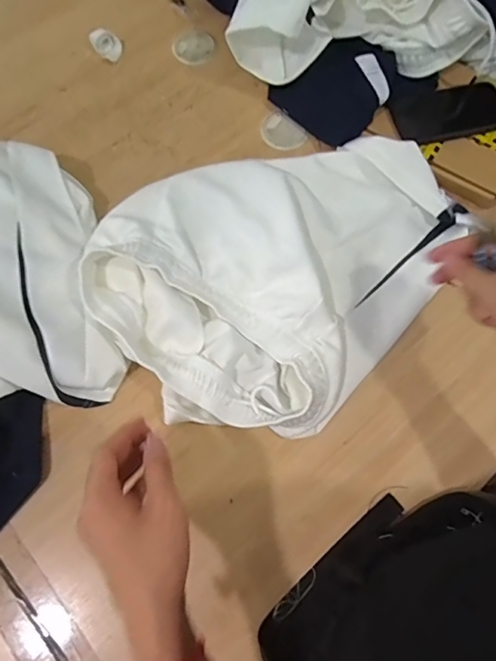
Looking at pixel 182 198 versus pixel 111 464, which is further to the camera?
pixel 182 198

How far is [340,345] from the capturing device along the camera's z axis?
54.2 centimetres

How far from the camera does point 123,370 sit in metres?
0.544

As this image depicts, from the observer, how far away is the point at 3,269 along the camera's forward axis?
0.514 metres

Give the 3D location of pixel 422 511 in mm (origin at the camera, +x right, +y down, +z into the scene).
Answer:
(184, 191, 509)

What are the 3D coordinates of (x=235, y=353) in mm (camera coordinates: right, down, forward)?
(-14, 25, 534)

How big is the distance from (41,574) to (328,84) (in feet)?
2.263

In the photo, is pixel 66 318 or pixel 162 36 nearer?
pixel 66 318

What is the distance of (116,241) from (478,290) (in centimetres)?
39.5

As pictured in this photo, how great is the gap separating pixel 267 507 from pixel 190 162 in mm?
454

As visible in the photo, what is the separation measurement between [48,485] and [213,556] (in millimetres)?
197

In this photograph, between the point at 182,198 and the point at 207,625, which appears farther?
the point at 182,198

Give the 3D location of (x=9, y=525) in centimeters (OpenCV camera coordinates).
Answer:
(-25.5, 20.9, 51.5)

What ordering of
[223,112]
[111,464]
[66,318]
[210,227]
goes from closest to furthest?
[111,464] → [66,318] → [210,227] → [223,112]

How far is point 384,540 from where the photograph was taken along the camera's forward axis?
1.570ft

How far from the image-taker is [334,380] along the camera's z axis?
0.530 metres

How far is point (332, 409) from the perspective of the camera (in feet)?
1.752

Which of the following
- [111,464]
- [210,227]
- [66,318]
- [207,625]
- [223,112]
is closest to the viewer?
[111,464]

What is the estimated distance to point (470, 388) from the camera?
0.569 metres

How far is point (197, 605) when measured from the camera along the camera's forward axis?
1.609ft

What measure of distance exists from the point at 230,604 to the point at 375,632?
0.195 m

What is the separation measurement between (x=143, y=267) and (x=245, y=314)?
12.9 centimetres

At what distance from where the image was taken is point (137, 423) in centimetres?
43.0
